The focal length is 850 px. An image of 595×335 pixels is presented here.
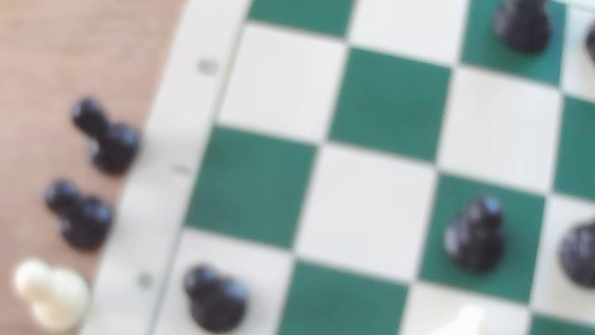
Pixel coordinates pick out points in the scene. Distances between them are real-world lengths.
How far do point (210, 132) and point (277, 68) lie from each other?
1.25 inches

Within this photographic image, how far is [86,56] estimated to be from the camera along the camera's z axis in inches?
11.58

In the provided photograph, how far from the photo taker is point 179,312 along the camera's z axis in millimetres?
254

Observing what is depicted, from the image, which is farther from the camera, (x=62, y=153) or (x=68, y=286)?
(x=62, y=153)

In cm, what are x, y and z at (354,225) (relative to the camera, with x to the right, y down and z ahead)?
(1.8, 1.8, 26.0)

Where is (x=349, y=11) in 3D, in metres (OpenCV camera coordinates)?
(0.019, -0.055, 0.290)

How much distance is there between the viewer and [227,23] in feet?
0.960

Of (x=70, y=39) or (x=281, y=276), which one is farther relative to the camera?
(x=70, y=39)

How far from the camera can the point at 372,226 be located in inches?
10.22

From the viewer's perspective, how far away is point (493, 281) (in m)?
0.250

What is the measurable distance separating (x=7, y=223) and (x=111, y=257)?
0.041 m

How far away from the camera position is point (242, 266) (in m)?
0.258

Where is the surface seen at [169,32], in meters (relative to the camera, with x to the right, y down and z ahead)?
(-0.045, -0.049, 0.295)

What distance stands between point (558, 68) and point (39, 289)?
0.605 ft

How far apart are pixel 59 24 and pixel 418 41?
13.2cm

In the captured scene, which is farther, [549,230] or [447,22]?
[447,22]

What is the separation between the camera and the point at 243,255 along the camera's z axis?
25.9 cm

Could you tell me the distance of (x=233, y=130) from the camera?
10.88 inches

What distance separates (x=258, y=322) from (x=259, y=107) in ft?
0.237

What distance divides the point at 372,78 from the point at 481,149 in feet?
0.143

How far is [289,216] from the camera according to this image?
26.3cm
